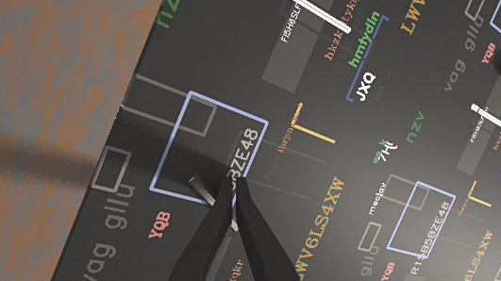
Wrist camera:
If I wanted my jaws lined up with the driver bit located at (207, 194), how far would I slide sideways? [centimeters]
left by 1.6 cm
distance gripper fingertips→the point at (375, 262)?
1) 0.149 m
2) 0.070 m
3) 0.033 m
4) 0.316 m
1
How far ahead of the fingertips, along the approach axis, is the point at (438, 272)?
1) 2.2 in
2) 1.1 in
1
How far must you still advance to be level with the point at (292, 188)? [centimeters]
1.4 cm
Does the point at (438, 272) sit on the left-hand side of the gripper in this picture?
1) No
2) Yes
1
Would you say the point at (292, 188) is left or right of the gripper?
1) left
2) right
2
